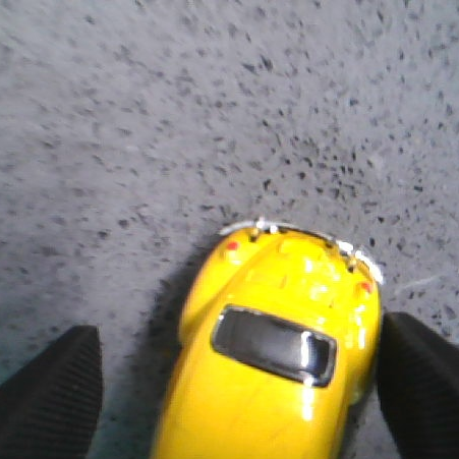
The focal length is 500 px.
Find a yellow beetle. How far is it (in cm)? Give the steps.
Location: (279, 326)
Opposite edges: (182, 348), (362, 393)
Size in pixels = sqrt((362 - 182)^2 + (393 - 348)^2) = 186 px
Actual size: about 4.2 cm
Distance from the camera = focal length * actual size / size in pixels = 500 * 4.2 / 186 = 11.3 cm
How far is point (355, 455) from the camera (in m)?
0.14
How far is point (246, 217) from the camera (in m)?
0.14
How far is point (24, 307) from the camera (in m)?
0.15
